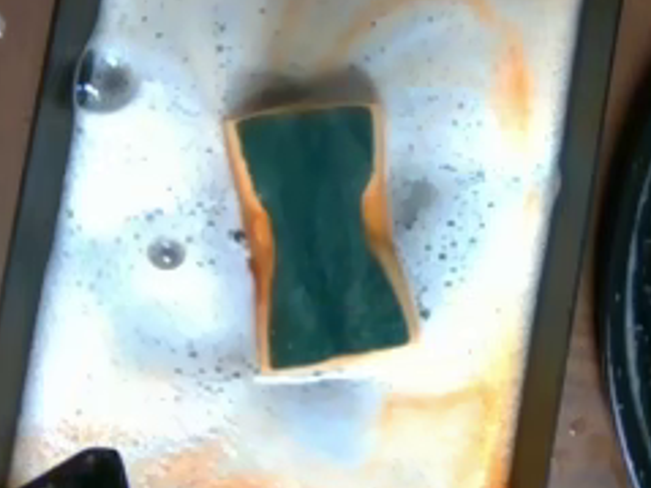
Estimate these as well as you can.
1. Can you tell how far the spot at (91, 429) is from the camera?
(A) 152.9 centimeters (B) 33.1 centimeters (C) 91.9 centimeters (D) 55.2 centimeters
B
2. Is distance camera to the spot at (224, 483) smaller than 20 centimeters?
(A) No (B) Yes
A
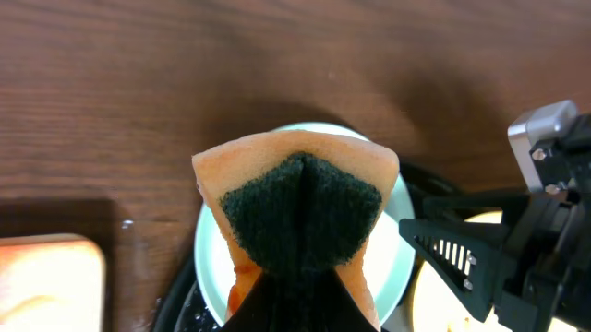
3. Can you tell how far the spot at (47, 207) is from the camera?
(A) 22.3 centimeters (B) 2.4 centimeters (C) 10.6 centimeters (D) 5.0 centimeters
A
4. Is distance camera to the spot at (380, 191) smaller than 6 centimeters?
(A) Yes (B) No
B
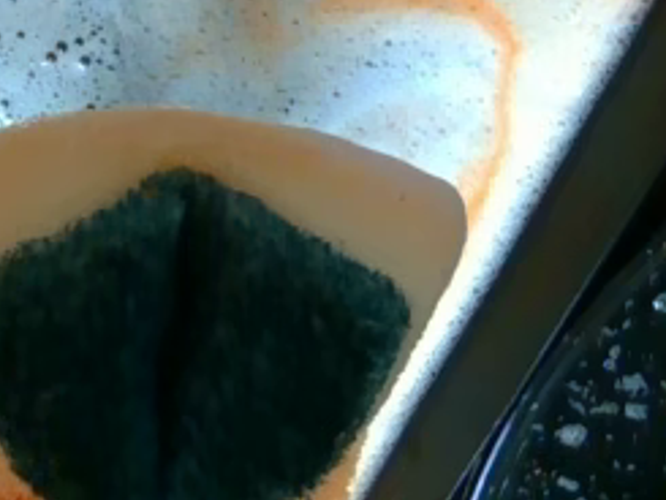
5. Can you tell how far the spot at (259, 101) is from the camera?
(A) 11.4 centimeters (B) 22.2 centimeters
B
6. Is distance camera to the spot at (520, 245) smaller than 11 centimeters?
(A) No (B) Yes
A
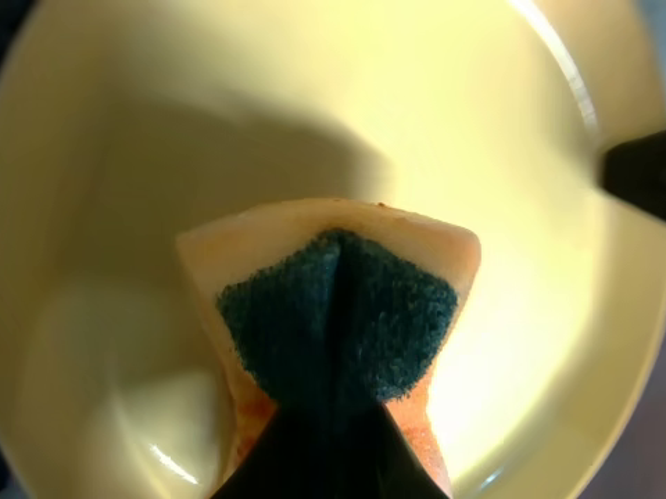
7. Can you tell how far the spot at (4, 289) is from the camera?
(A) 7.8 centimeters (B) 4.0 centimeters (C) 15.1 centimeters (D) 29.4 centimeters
A
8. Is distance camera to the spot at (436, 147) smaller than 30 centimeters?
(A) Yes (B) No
A
